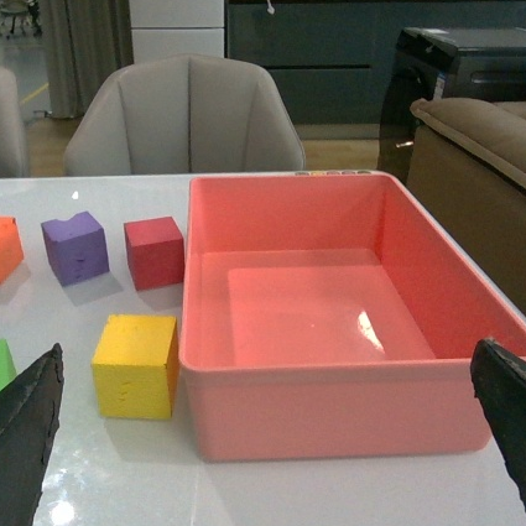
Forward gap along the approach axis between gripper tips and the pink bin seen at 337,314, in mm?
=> 344
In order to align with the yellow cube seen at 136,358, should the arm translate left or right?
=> left
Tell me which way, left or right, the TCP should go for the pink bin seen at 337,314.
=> right
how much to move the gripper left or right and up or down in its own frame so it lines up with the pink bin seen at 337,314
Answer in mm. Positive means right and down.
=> (129, 258)
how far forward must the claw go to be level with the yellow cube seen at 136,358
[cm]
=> 21.3
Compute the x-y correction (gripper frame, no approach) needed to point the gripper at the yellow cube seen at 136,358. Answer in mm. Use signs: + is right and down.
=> (-64, 198)
